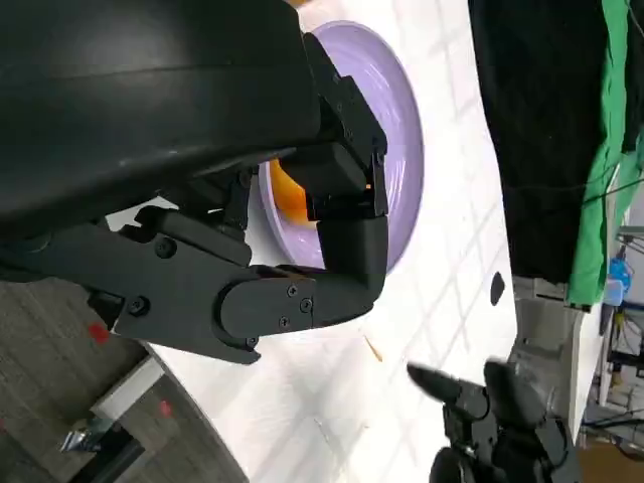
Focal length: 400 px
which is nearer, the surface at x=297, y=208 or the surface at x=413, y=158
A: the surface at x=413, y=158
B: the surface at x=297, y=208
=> B
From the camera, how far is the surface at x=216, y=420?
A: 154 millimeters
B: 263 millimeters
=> B
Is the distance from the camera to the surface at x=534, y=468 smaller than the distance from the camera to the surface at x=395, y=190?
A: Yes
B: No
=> A
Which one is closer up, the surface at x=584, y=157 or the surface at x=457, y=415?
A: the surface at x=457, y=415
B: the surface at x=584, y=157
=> A
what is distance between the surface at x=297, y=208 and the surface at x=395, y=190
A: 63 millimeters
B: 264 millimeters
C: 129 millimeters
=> C
